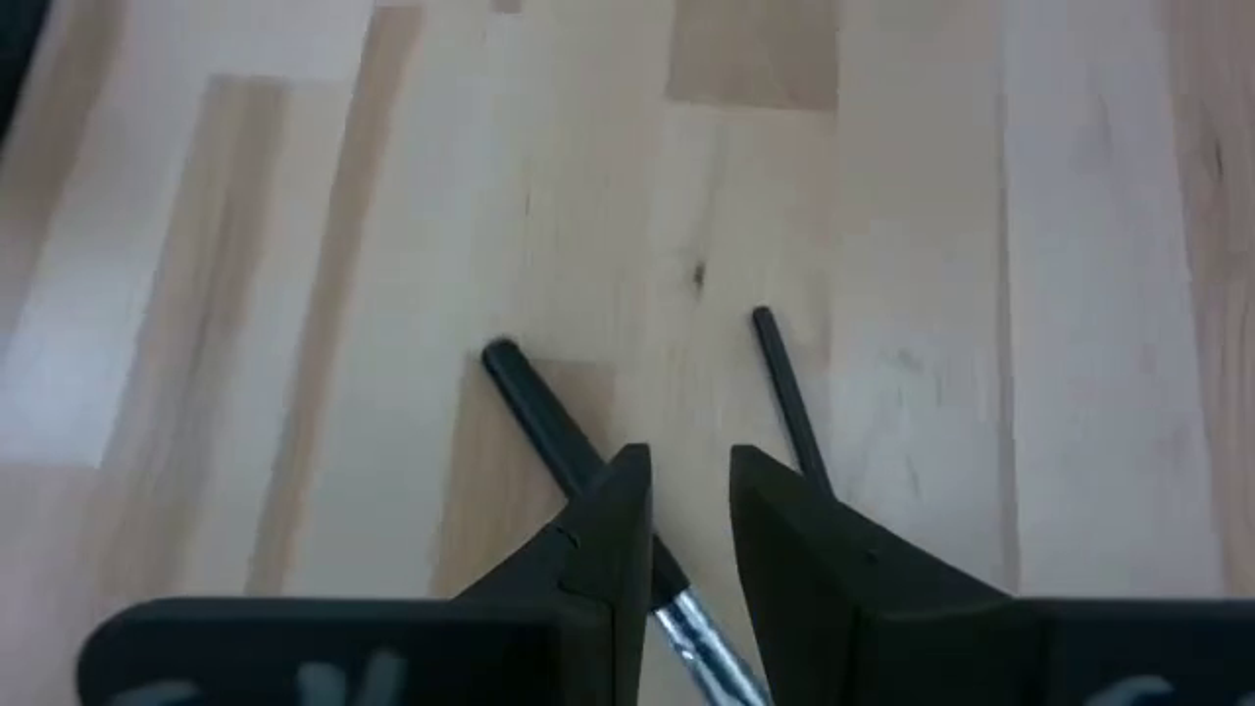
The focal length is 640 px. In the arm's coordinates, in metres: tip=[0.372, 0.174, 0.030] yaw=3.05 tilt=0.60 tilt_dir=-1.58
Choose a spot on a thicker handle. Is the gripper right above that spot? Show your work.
Thicker handle: pixel (571, 450)
Where the gripper would land: (684, 475)
Offset right in the picture: about -0.026 m
Offset up in the picture: about 0.005 m
Picture right, in the arm's axes = (cos(yaw), sin(yaw)) = (cos(3.05), sin(3.05)) = (-0.996, 0.091)
Picture up, in the arm's axes = (-sin(yaw), cos(yaw)) = (-0.091, -0.996)
Move = offset right * picture right + offset up * picture up = -0.026 * (-0.996, 0.091) + 0.005 * (-0.091, -0.996) = (0.025, -0.007) m
Target = tip + move = (0.372, 0.174) + (0.025, -0.007) = (0.397, 0.167) m
Length of the move = sqrt(0.025^2 + (-0.007)^2) = 0.026 m
Lined up (within 0.02 m)? 0.026 >= 0.02, so no
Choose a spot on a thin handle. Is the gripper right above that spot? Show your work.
Thin handle: pixel (789, 414)
Where the gripper would land: (684, 475)
Offset right in the picture: about 0.024 m
Offset up in the picture: about 0.013 m
Picture right, in the arm's axes = (cos(yaw), sin(yaw)) = (cos(3.05), sin(3.05)) = (-0.996, 0.091)
Picture up, in the arm's axes = (-sin(yaw), cos(yaw)) = (-0.091, -0.996)
Move = offset right * picture right + offset up * picture up = 0.024 * (-0.996, 0.091) + 0.013 * (-0.091, -0.996) = (-0.025, -0.011) m
Target = tip + move = (0.372, 0.174) + (-0.025, -0.011) = (0.347, 0.163) m
Length of the move = sqrt((-0.025)^2 + (-0.011)^2) = 0.027 m
Lined up (within 0.02 m)? 0.027 >= 0.02, so no
